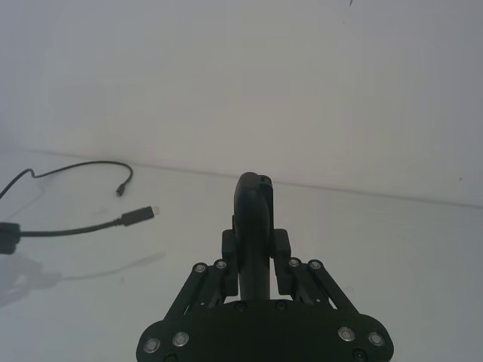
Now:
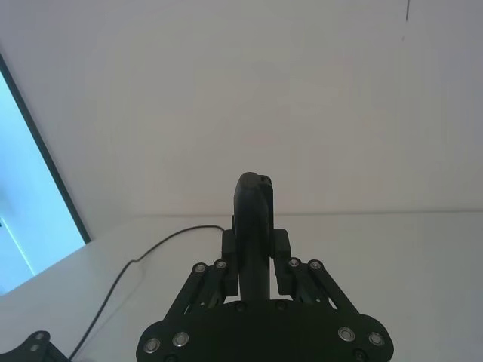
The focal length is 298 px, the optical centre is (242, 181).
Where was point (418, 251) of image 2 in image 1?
[315, 219]
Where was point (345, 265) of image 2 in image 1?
hidden
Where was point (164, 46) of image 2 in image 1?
out of view
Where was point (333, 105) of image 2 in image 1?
[270, 69]
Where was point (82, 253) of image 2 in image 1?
out of view
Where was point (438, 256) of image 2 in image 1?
[329, 225]
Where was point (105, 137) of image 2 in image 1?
out of view
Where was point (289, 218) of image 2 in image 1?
[204, 174]
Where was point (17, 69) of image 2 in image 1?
out of view
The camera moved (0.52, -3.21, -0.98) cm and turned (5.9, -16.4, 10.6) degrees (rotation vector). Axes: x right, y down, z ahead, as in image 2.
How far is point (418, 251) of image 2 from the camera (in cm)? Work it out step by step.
Same point in image 1: (315, 219)
Lens distortion: small
Corrected for the turn = (315, 219) rotated by (-5.9, 16.4, -10.6) degrees = (427, 233)
Disparity in y = 233 - 251 = -18 px
Pixels from centre = 233 - 181 = 52 px
Depth = (focal length * move down - pixels from centre * move ahead) / disparity = (298 * (-3.21) - 52 * (-0.98)) / (-18) = (-956.58 - (-50.96)) / (-18) = -905.62 / (-18) = 50.3 cm
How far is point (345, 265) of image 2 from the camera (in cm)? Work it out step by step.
Same point in image 1: hidden, so can't triangulate
Depth by eye: about 50.7 cm
